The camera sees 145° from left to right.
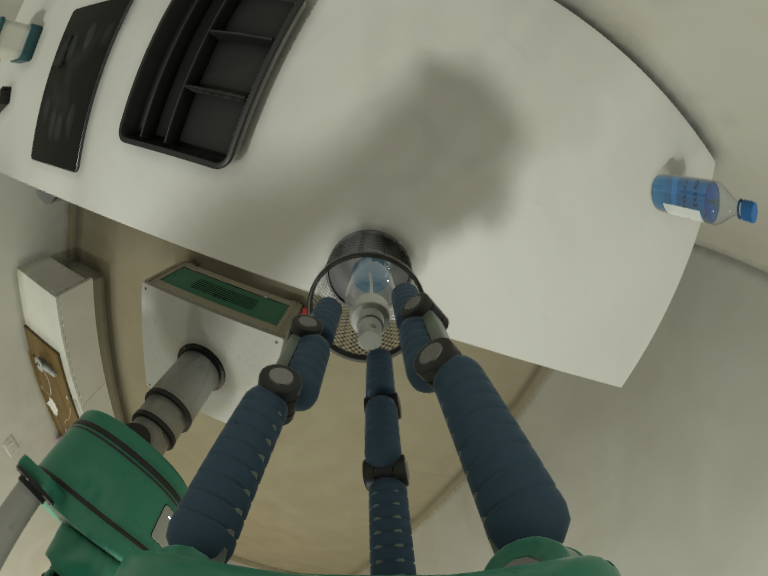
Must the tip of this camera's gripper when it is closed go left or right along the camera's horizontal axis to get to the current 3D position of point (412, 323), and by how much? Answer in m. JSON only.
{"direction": "right", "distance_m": 0.019}

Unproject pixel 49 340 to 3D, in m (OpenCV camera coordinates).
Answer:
(-1.489, 0.234, 0.736)

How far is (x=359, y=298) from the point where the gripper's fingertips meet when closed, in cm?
2.9

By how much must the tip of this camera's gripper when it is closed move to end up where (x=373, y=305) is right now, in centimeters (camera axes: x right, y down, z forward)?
(0.1, -1.4, 1.2)

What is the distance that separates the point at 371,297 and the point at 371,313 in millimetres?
14

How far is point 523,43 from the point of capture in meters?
0.215

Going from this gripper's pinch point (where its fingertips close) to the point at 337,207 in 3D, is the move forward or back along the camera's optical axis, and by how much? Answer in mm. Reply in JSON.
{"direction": "forward", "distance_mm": 108}

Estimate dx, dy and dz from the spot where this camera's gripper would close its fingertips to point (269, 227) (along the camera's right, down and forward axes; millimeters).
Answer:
(-104, -83, 112)

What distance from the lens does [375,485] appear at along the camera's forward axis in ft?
0.337

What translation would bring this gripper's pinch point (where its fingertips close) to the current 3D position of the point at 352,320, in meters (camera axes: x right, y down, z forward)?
(-0.012, -0.005, 0.015)

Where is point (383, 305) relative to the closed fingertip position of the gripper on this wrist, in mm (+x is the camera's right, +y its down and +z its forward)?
(7, -14, 14)

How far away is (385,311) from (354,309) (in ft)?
0.060

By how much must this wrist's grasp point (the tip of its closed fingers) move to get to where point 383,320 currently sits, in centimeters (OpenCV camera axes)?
(0.7, -0.5, 1.1)

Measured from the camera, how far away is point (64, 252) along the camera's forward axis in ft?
3.066

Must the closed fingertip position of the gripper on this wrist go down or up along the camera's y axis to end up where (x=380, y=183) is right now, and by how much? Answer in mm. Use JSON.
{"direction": "up", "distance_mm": 120}

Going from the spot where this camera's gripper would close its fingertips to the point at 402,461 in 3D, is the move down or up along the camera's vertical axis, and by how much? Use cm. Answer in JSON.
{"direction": "down", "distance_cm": 4.6}

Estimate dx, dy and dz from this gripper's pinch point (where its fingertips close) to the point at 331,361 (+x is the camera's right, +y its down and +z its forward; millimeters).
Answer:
(-218, 291, 1096)

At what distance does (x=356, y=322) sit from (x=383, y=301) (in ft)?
0.071

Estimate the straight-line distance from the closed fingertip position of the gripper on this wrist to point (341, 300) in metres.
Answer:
0.136

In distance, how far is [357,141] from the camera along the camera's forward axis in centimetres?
25.3
